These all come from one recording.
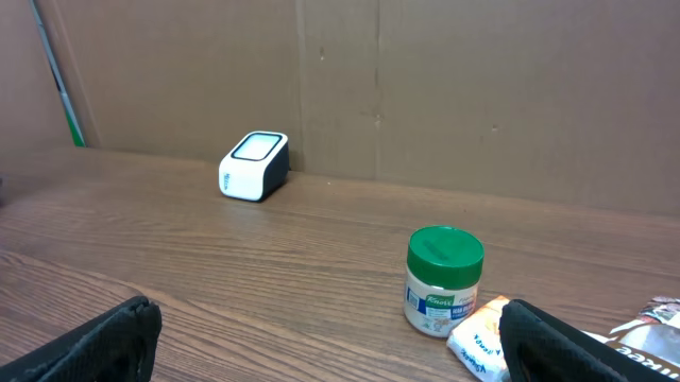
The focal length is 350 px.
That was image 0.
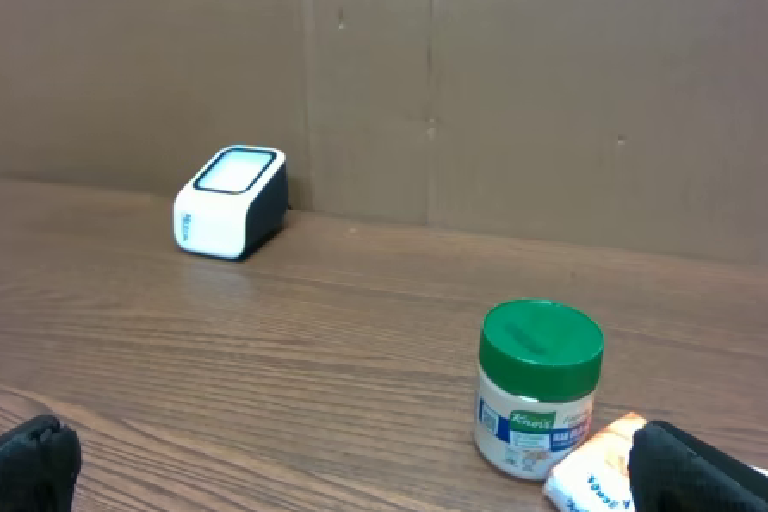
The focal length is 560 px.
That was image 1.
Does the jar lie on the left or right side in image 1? Right
